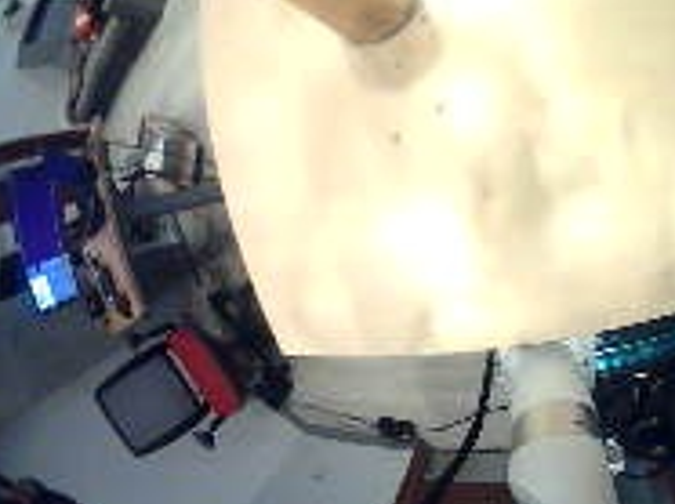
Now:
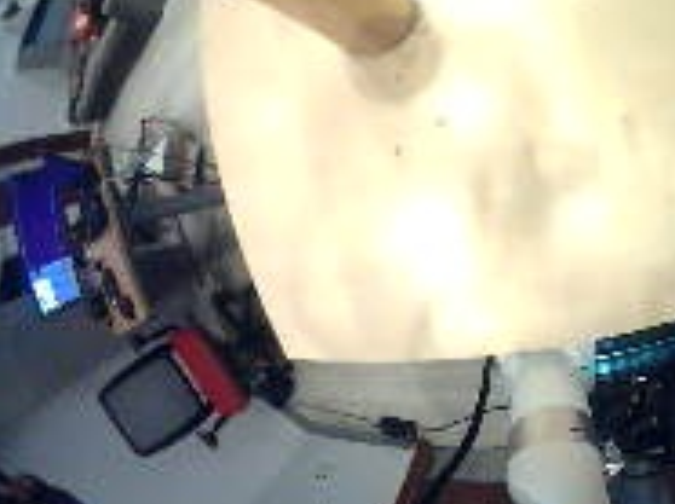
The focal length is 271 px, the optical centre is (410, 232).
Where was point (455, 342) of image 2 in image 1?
[456, 335]
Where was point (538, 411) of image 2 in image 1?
[540, 406]
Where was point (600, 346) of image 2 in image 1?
[601, 340]
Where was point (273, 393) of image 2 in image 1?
[272, 393]
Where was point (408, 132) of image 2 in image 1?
[406, 120]
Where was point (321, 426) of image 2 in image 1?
[318, 426]
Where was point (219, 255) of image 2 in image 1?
[217, 254]
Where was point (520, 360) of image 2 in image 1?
[522, 353]
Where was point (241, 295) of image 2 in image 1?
[238, 294]
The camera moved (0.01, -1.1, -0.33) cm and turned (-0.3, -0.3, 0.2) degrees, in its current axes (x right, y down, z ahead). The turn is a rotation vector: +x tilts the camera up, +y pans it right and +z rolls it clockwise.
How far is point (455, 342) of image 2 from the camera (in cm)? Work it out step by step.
Match in image 1: (456, 335)
Lens distortion: small
Without the rotation = (456, 335) rotated by (0.3, 0.3, -0.2) degrees = (458, 333)
Parallax in y = 333 - 342 = -9 px, too small to triangulate
Depth ≈ 33.6 cm
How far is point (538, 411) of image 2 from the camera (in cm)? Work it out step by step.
Match in image 1: (540, 406)
Lens distortion: too large to triangulate
Depth ≈ 23.9 cm
